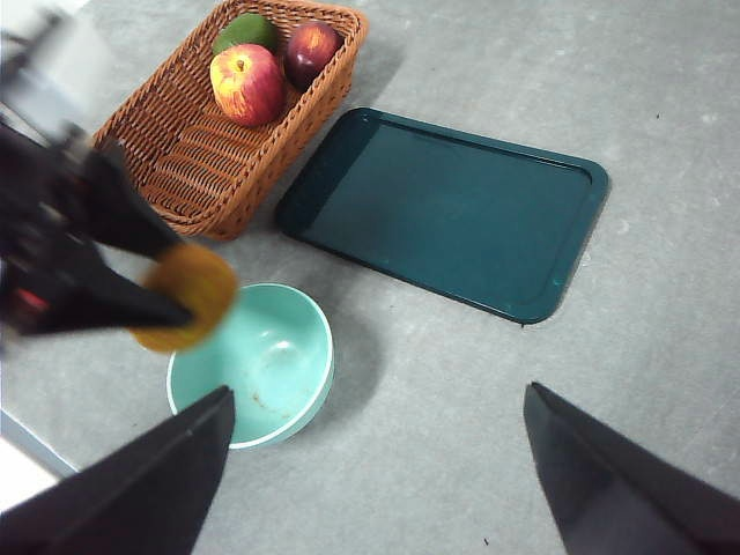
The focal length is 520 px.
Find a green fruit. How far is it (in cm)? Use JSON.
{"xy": [248, 28], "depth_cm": 54.2}
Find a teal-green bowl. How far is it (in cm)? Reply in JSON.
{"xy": [271, 349], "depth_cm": 42.6}
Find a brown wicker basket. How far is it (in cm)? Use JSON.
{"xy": [201, 168], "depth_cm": 53.5}
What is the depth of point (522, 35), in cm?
55.5
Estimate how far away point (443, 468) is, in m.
0.354
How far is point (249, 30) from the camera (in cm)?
54.0
